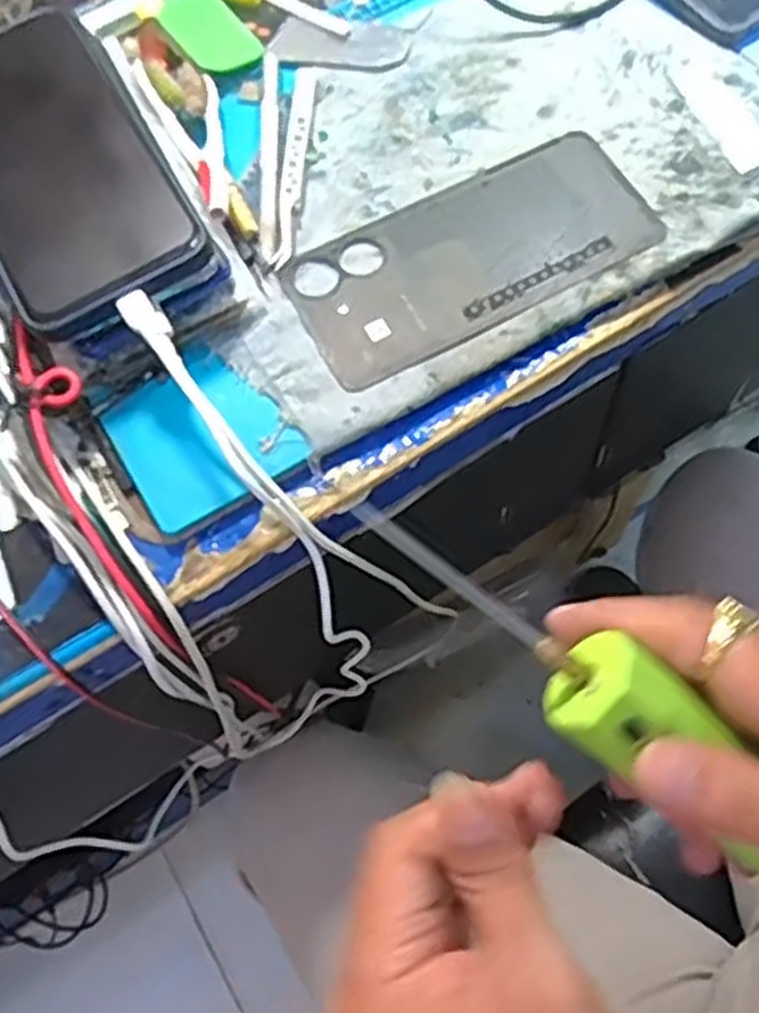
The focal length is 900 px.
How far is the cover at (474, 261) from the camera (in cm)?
40.0
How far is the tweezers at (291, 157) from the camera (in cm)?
42.3
